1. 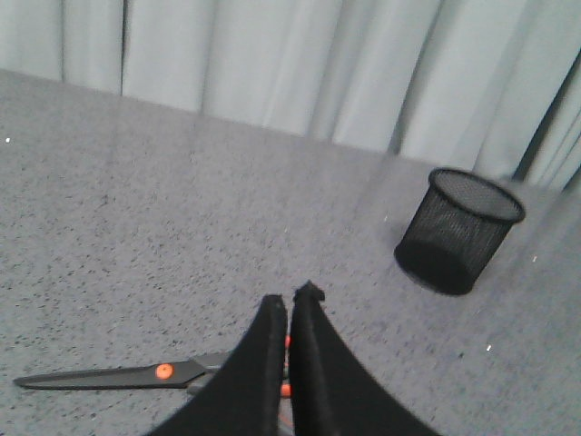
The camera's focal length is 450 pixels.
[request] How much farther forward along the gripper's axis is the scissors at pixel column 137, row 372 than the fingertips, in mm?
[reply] 122 millimeters forward.
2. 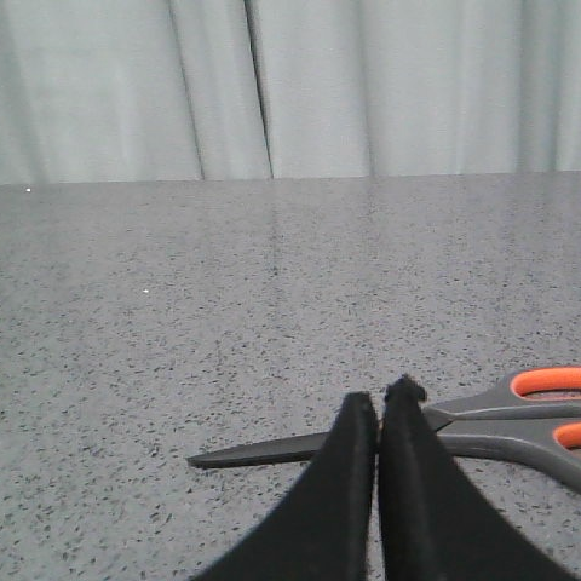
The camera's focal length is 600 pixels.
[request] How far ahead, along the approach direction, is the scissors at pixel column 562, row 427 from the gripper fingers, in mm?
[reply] About 101 millimeters.
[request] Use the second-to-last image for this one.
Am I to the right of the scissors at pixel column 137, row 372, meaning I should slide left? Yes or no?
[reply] yes
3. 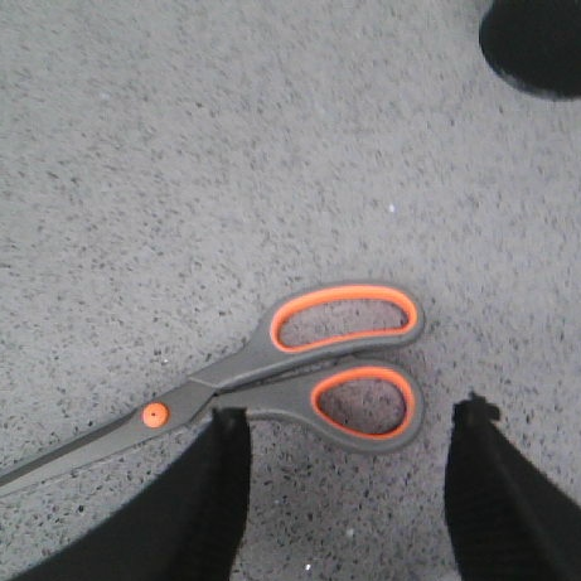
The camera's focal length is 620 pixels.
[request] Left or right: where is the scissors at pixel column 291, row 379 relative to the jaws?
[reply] Left, as far as I can tell.
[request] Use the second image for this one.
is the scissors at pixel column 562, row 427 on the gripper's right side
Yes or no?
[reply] yes
